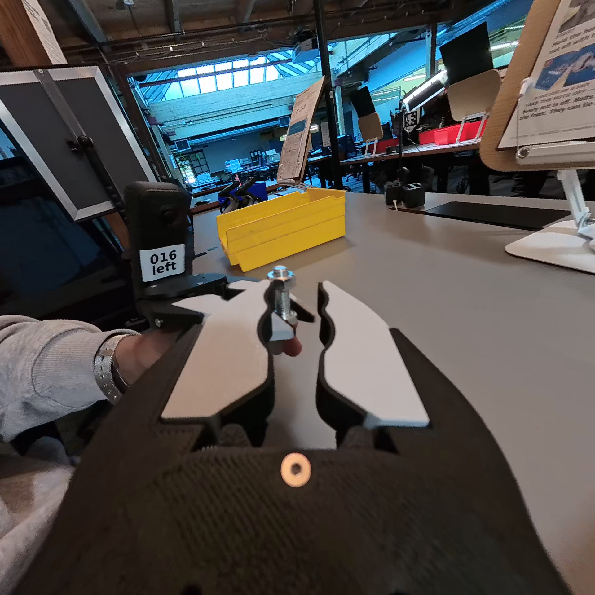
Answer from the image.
Please compute the straight-line distance between the nut located at (282, 277) and the point at (470, 385). Roughly is fine.
19 centimetres
What's the depth of the nut located at (282, 277) in this frame? Roughly is fine.
15 centimetres
What is the distance between the camera and the point at (218, 477)? Roughly is fine.
5 centimetres
Say how far the point at (186, 210) is from the point at (395, 184). Roughly is fine.
72 centimetres
is the point at (395, 184) more distant from the lens than the point at (51, 514)
True or false?
true
What depth would a depth sensor at the camera report for the point at (332, 127)? Roughly is fine.
153 centimetres
The point at (51, 514) to the point at (415, 421), how far? Roughly is fine.
31 centimetres
Range to the point at (470, 385)? Roughly is fine.
21 centimetres
